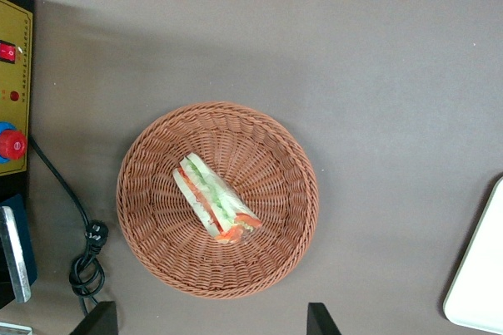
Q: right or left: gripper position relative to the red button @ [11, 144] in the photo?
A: Right
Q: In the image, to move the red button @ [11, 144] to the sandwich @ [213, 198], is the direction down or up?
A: Down
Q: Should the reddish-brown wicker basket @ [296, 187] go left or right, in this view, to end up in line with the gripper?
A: Left
